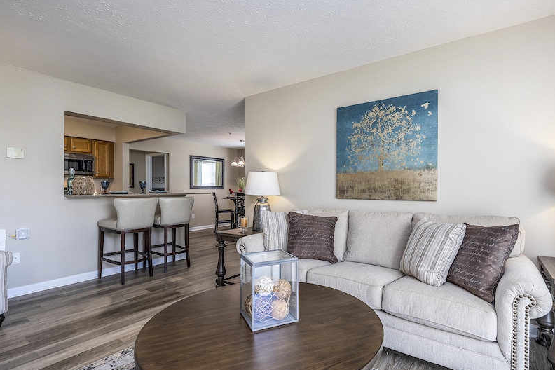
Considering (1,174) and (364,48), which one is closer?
(364,48)

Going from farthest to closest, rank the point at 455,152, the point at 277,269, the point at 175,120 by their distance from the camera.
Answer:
the point at 175,120, the point at 455,152, the point at 277,269

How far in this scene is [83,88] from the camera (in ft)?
12.8

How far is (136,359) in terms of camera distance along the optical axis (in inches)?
43.0

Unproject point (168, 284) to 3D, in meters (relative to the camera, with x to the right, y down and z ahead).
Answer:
(-1.27, 1.18, 3.60)

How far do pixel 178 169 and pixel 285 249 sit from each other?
5.54m

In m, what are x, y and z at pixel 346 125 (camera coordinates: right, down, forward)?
(0.76, -0.63, 3.15)

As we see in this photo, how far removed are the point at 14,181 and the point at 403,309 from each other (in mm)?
3996

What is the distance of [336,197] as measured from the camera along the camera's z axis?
328 cm

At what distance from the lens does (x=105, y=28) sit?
251cm

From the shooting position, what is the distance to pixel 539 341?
198cm

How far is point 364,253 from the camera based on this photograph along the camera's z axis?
2.55 metres

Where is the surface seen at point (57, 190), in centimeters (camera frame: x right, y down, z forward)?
(-254, 7, 368)

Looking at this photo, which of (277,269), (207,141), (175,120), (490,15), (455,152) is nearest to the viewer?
(277,269)

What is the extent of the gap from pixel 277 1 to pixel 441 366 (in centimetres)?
268

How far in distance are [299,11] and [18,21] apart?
2.14m

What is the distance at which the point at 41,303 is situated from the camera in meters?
3.09

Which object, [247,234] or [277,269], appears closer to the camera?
[277,269]

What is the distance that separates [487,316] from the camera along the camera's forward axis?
150 cm

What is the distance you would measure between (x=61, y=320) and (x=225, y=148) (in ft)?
22.5

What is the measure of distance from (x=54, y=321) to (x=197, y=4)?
9.26 ft

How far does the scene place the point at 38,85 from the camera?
3.55 m

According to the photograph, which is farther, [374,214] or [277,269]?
[374,214]
